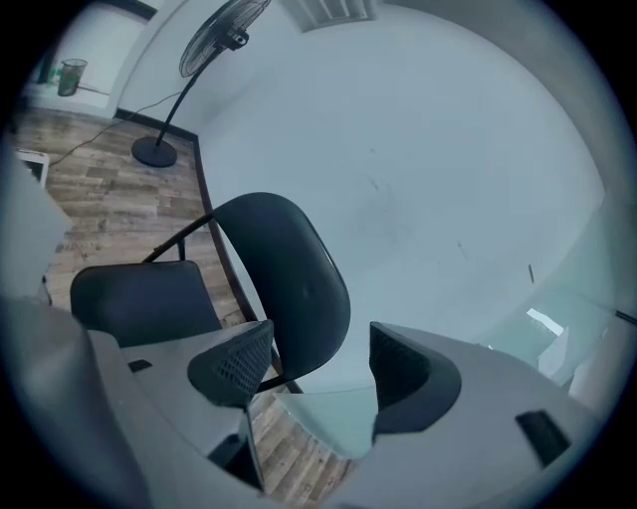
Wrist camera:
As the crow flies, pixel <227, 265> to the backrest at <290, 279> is 33.0 inches.
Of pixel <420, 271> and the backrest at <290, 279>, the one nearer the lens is the backrest at <290, 279>.
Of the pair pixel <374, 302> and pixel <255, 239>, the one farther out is pixel <374, 302>.
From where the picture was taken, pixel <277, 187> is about 28.1 inches away.
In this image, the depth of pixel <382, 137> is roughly 19.6 inches.
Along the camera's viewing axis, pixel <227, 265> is 36.3 inches out.
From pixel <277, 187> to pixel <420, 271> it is 29.2 inches.
